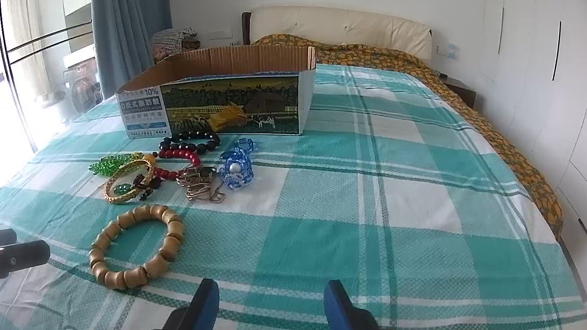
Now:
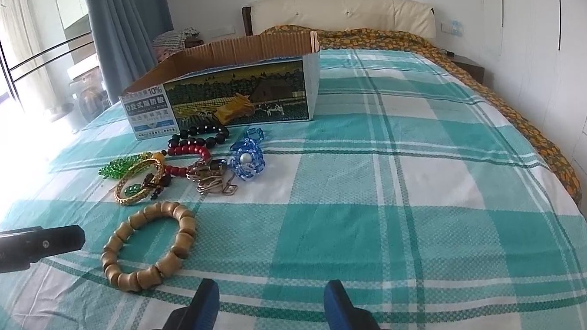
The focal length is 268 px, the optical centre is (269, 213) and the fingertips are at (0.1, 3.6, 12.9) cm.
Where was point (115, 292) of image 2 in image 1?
[101, 289]
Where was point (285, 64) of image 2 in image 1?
[281, 79]
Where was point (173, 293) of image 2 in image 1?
[158, 294]
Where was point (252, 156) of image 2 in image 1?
[241, 166]
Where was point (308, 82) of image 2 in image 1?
[301, 98]
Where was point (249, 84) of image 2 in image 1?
[244, 95]
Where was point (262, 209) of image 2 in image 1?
[248, 220]
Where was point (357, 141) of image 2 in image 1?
[344, 159]
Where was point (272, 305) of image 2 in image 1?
[254, 311]
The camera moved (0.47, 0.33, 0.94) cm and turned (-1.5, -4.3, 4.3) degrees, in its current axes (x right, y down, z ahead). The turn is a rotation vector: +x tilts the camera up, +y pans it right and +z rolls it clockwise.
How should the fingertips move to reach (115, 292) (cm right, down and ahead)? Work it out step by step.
Match in image 1: (101, 289)
Lens distortion: too large to triangulate
Depth by eye ~ 17.5 cm
Right of the camera ~ -11.9 cm
Down from the camera ~ 6.0 cm
From the fingertips = (right, down, depth) - fingertips = (-11.9, 6.0, 17.5) - (0.1, 3.6, 12.9) = (-12.0, 2.4, 4.6) cm
Is that point where the fingertips would close? no
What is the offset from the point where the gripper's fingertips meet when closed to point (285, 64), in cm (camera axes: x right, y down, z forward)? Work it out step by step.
Match in image 1: (281, 79)
Lens distortion: too large to triangulate
Depth by eye ~ 27.2 cm
Right of the camera ~ 1.8 cm
Down from the camera ~ -17.1 cm
From the fingertips = (right, down, depth) - fingertips = (1.8, -17.1, 27.2) - (0.1, 3.6, 12.9) = (1.7, -20.7, 14.3) cm
Is that point where the fingertips would close? no
